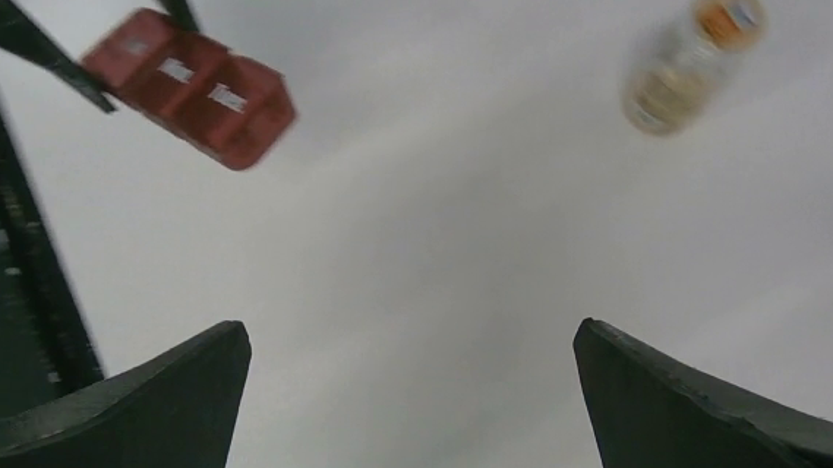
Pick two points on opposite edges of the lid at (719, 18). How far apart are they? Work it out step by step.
Physical size ≈ 3.6 cm
Opposite edges: (694, 18), (766, 18)
Size in pixels = 766 - 694 = 72 px
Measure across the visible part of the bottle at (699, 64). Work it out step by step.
Physical size ≈ 4.2 cm
Opposite edges: (665, 37), (723, 83)
Size in pixels = √((723 - 665)² + (83 - 37)²) = 74 px
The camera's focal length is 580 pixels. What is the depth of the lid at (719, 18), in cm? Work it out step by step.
Distance = focal length × physical size / size in pixels = 580 × 3.6 / 72 = 29.0 cm
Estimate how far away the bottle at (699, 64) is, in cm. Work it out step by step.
Distance = focal length × physical size / size in pixels = 580 × 4.2 / 74 = 32.9 cm
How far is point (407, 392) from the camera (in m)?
0.349
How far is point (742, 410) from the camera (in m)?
0.087
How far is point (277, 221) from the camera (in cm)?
37.3
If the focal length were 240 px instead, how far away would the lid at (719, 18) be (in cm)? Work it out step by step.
Distance = focal length × physical size / size in pixels = 240 × 3.6 / 72 = 12.0 cm
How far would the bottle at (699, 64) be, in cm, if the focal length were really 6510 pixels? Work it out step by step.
Distance = focal length × physical size / size in pixels = 6510 × 4.2 / 74 = 369.5 cm
